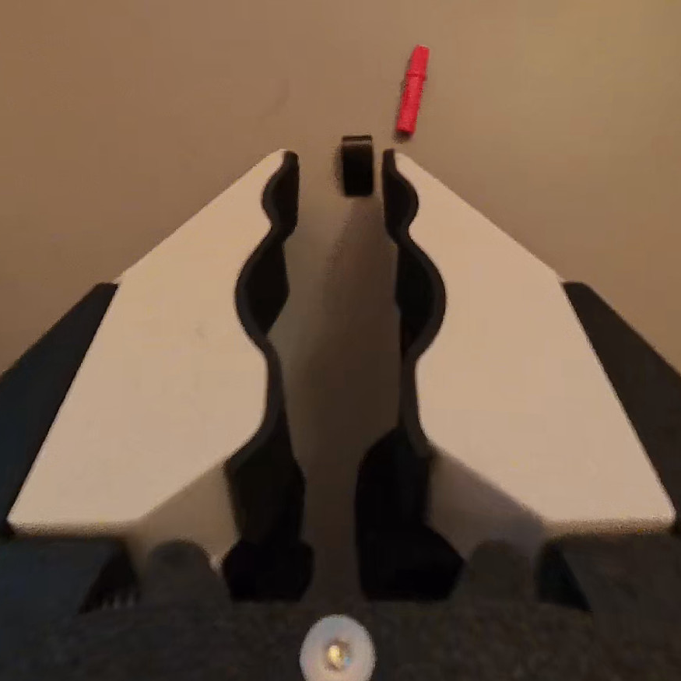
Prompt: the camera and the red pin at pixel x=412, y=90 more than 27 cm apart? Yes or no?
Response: no

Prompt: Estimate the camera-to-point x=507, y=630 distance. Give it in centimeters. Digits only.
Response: 5.6

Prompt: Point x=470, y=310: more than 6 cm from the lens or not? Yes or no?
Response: yes

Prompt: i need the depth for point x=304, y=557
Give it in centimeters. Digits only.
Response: 16.4

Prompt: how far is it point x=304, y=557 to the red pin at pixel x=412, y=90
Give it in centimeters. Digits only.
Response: 11.9

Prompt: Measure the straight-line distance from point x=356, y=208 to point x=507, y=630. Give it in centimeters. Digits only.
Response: 12.0

